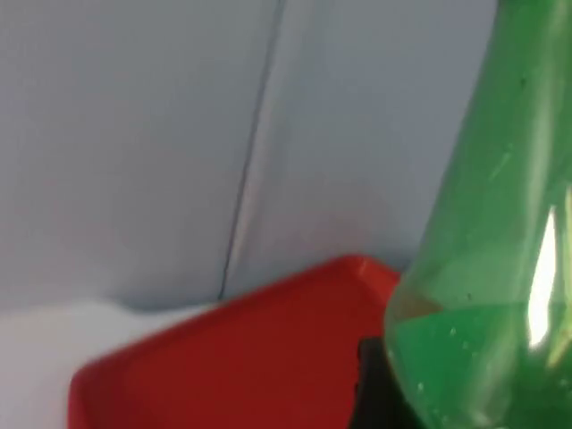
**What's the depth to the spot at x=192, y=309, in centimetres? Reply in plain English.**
The distance between the lens and the spot at x=192, y=309 is 57.9 centimetres.

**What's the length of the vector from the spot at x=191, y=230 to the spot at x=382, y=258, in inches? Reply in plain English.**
Going straight from the spot at x=191, y=230 to the spot at x=382, y=258 covers 10.4 inches.

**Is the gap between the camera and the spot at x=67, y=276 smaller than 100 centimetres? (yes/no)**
Yes.

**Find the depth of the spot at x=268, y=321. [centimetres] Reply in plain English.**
The range from the camera to the spot at x=268, y=321 is 57.7 centimetres.

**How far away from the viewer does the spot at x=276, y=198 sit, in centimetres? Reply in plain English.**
The spot at x=276, y=198 has a depth from the camera of 53.5 centimetres.

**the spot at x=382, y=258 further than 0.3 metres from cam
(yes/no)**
Yes.

